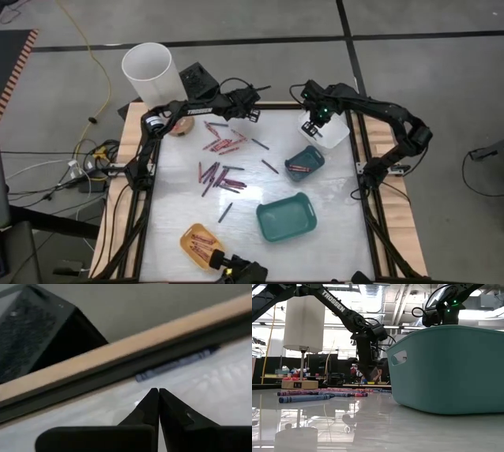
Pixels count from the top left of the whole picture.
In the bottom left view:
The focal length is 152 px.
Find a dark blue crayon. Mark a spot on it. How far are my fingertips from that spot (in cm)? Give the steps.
Where the fingertips would meet: pixel (157, 395), depth ≈ 11.0 cm
Dark blue crayon: pixel (177, 364), depth ≈ 17.0 cm
Ahead = object depth - fingertip depth = 17.0 - 11.0 = 6.0 cm
Right of the fingertips ≈ 2.8 cm
Down from the fingertips ≈ -2.4 cm
Straight-line distance = sqrt(ahead^2 + right^2 + down^2) = sqrt(6.0^2 + 2.8^2 + (-2.4)^2) = 7.0 cm
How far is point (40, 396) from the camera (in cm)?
17.1
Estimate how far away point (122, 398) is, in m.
0.167
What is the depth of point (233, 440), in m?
0.036
